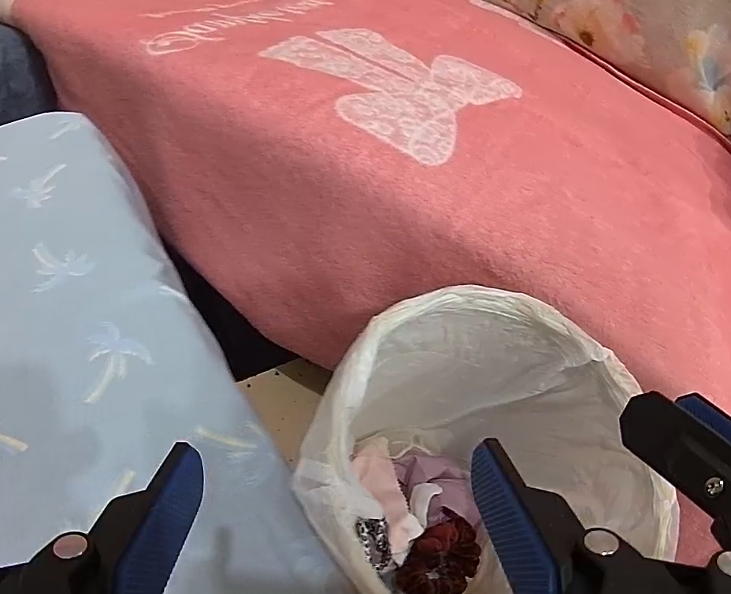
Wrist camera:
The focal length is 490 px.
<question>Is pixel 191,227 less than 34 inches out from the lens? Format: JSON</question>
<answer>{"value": true}</answer>
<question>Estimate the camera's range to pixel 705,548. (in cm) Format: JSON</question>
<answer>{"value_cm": 33.7}</answer>
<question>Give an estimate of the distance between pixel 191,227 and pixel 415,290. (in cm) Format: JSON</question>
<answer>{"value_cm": 25.9}</answer>
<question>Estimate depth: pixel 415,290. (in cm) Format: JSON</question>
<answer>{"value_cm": 38.2}</answer>
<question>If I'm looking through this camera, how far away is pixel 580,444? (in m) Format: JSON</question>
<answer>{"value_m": 0.353}</answer>
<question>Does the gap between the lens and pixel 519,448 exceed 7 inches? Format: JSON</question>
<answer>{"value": true}</answer>
